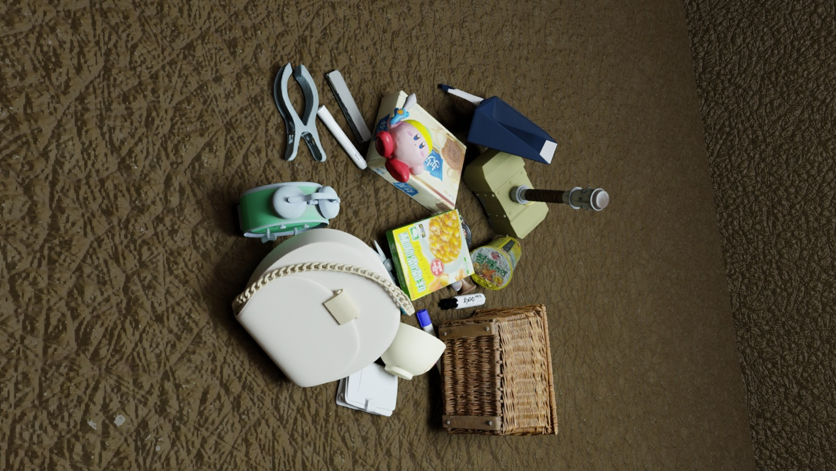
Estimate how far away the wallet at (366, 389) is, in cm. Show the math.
Endpoints: (337, 389), (397, 389)
Real span ~ 10.0 cm
Span in the image = 397 - 337 = 60 px
Focal length ~ 600 px
Distance from the camera = focal length * real span / span in the image = 600 * 10.0 / 60 = 100.0 cm
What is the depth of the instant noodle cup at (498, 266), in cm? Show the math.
Endpoints: (498, 237), (498, 290)
Real span ~ 11.2 cm
Span in the image = 290 - 237 = 53 px
Distance from the camera = focal length * real span / span in the image = 600 * 11.2 / 53 = 126.8 cm
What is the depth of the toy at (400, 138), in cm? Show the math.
Endpoints: (393, 109), (418, 175)
Real span ~ 12.4 cm
Span in the image = sqrt((418 - 393)**2 + (175 - 109)**2) = 71 px
Distance from the camera = focal length * real span / span in the image = 600 * 12.4 / 71 = 104.8 cm
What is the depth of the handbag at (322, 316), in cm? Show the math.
Endpoints: (273, 249), (371, 364)
Real span ~ 21.7 cm
Span in the image = sqrt((371 - 273)**2 + (364 - 249)**2) = 151 px
Distance from the camera = focal length * real span / span in the image = 600 * 21.7 / 151 = 86.2 cm
